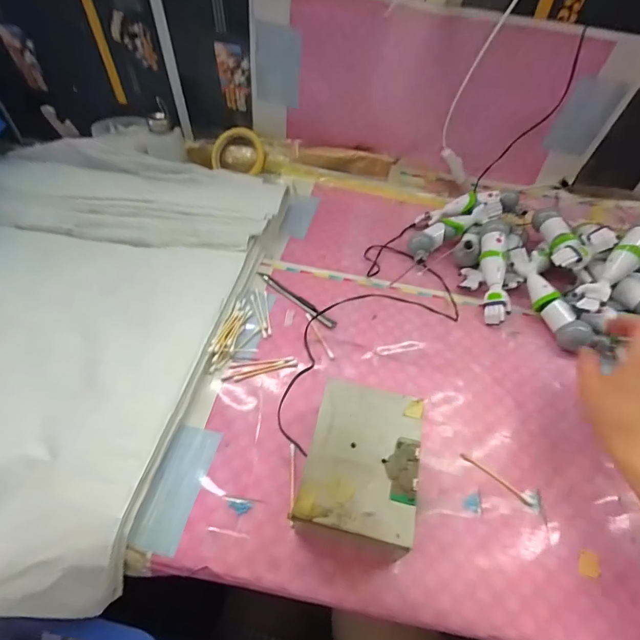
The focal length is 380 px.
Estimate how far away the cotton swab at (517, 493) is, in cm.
36.3
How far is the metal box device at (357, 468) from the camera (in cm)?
33.7
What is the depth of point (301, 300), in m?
0.476
